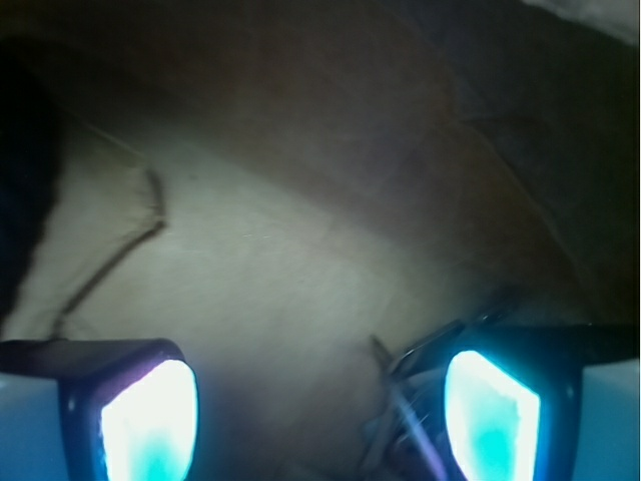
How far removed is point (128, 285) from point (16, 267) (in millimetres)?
33

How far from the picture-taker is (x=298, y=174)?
0.11 metres

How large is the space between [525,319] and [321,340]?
0.07 metres

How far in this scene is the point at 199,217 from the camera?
0.11 metres

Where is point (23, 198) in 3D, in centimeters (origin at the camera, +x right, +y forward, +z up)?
(-8.5, 9.3, 1.4)

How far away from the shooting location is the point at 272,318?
10.6 cm

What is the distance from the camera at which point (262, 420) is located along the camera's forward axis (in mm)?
99

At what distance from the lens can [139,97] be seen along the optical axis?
0.10 meters

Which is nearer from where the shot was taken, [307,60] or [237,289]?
[307,60]

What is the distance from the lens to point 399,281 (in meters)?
0.11

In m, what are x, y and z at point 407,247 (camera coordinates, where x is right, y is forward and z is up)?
(0.035, 0.112, -0.001)

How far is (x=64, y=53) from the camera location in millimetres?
99

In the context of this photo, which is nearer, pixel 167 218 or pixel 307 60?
pixel 307 60

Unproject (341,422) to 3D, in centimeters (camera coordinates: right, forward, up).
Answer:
(1.2, 10.2, -5.6)

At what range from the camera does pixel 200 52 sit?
0.09 metres

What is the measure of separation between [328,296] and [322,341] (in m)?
0.01

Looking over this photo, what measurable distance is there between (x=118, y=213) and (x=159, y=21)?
58 mm

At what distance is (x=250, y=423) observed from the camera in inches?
3.87

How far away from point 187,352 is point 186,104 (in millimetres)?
78

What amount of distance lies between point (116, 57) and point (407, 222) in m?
0.11
